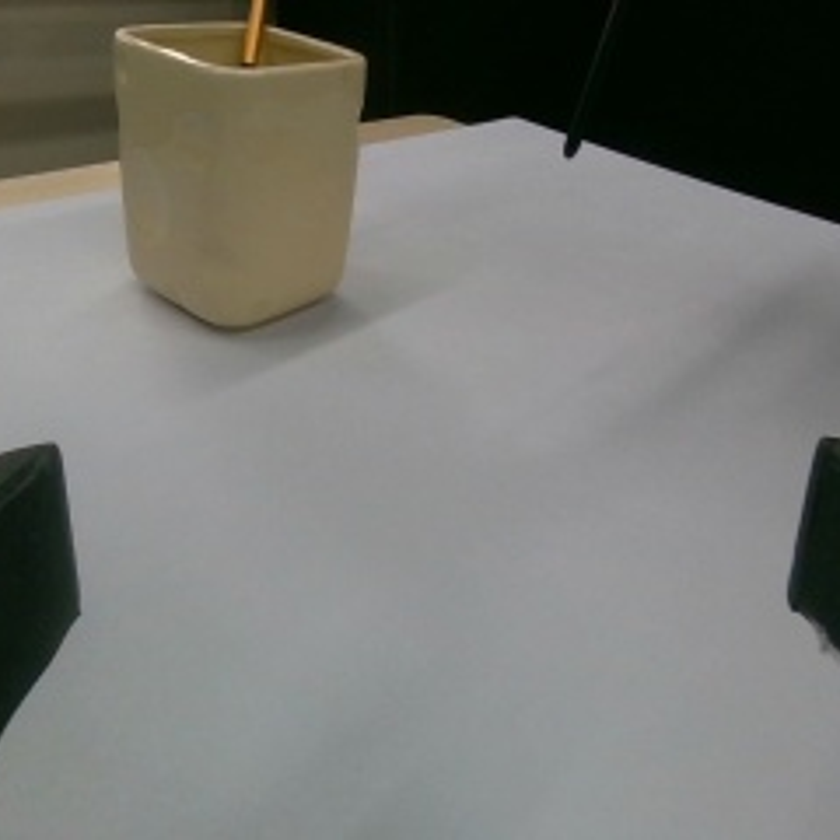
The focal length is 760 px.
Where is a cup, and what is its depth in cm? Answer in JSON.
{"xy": [236, 131], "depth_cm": 27.6}
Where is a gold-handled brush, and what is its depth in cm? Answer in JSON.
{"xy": [257, 43], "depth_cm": 33.4}
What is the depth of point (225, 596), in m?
0.215
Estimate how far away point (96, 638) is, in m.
0.199
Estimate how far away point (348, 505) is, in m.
0.251
